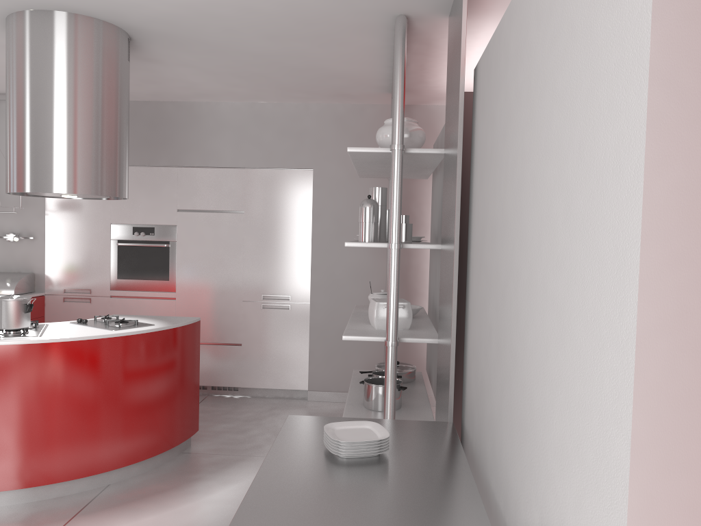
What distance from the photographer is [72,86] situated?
3.22 m

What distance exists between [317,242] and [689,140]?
4508 mm

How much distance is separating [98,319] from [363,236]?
5.87 ft

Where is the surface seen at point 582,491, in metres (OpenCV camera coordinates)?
(0.41, 0.41, 1.08)

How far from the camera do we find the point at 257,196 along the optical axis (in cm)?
531

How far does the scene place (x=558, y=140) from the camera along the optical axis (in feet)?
4.25

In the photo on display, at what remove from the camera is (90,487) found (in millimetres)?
3420

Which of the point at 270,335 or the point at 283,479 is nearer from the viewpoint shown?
the point at 283,479

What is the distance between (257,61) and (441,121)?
1.82m

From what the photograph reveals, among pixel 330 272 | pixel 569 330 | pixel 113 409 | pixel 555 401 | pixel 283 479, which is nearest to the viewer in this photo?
pixel 569 330

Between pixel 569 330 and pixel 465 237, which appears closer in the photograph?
pixel 569 330

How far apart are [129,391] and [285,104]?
283 centimetres

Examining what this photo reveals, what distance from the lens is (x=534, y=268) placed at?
4.82ft

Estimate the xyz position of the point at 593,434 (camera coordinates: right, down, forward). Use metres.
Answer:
(0.41, 0.29, 1.04)

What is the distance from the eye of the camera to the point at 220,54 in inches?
153

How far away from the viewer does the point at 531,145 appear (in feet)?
5.05

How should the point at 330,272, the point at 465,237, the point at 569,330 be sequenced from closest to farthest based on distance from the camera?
the point at 569,330, the point at 465,237, the point at 330,272

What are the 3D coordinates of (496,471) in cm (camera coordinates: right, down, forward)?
(45, 64, 187)

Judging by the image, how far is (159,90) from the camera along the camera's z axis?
4908mm

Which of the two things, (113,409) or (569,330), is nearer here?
(569,330)

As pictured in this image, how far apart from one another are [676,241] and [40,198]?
18.4ft

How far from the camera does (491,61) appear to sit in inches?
85.7

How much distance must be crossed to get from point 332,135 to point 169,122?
4.72 feet
